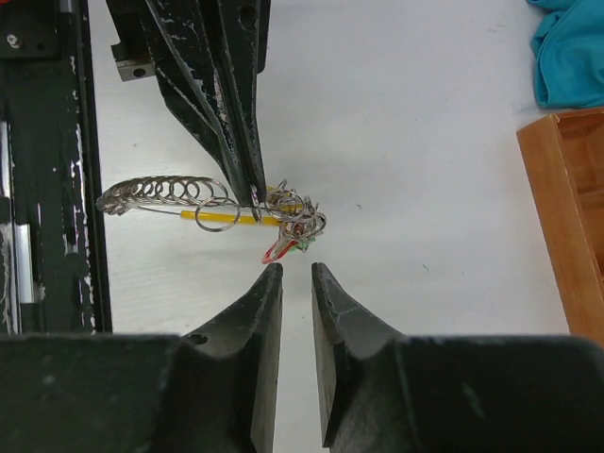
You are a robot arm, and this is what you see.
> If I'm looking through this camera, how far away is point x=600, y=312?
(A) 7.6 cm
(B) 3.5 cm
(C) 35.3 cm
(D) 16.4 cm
C
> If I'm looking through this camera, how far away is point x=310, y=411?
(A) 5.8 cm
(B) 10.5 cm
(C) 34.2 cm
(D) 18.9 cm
C
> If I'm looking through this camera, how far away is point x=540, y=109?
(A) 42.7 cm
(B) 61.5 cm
A
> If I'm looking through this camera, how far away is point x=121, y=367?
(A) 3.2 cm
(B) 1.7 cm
A
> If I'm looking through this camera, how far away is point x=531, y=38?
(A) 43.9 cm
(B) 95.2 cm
A
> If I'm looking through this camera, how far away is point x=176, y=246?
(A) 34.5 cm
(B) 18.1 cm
A
